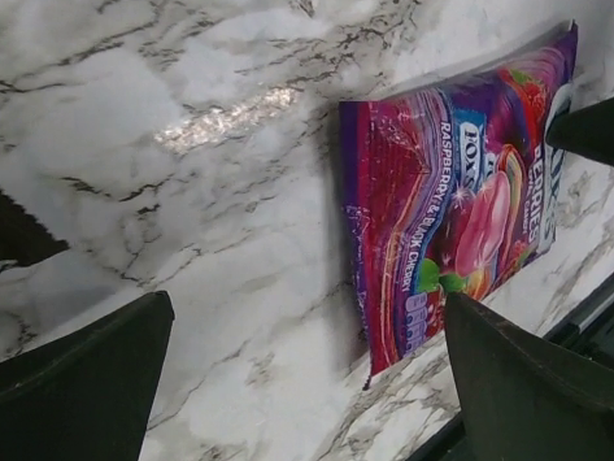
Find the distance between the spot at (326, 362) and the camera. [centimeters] 23.7 cm
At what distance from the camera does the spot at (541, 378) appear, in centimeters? 8.1 cm
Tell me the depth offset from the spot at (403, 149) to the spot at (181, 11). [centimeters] -4.4 cm
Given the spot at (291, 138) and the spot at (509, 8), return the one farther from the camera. The spot at (509, 8)
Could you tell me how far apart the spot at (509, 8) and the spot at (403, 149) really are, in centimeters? 10.3 cm
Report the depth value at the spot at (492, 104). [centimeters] 21.1 cm
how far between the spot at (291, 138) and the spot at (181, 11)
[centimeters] 5.6 cm
